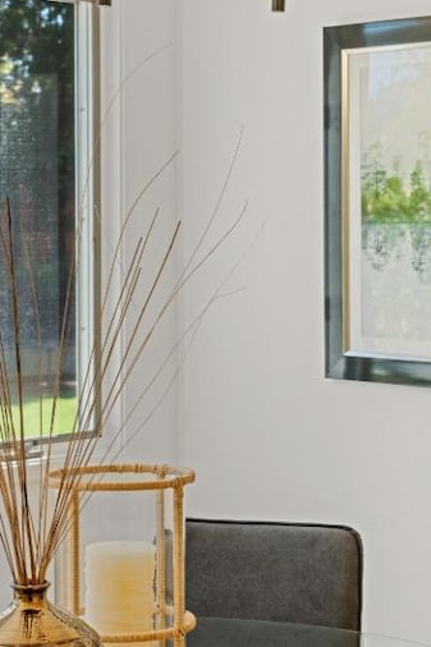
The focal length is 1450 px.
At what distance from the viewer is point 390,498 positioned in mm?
3857

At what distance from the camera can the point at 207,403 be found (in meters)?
4.32

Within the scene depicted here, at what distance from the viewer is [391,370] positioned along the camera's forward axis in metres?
3.82

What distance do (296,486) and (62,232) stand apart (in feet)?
3.24

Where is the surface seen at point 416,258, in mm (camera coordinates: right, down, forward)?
(519, -167, 3747)

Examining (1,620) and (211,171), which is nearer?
(1,620)

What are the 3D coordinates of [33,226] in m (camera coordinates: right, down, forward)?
(-0.51, -0.27, 4.11)

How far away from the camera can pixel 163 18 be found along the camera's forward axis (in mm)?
4339

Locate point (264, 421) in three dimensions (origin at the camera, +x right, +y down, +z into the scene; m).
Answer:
(0.14, 0.28, 4.18)

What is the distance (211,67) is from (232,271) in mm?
612

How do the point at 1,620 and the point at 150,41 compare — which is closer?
the point at 1,620

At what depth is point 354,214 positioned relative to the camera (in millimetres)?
3893

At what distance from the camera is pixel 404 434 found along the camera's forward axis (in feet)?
12.5

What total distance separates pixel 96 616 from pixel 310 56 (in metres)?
2.16

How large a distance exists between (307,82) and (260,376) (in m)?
0.85

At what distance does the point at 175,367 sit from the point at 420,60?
48.5 inches

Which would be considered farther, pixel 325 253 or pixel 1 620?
pixel 325 253

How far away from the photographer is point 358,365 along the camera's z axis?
3.90 metres

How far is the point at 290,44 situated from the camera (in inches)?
160

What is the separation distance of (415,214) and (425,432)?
0.57 metres

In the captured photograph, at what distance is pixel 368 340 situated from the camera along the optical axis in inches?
153
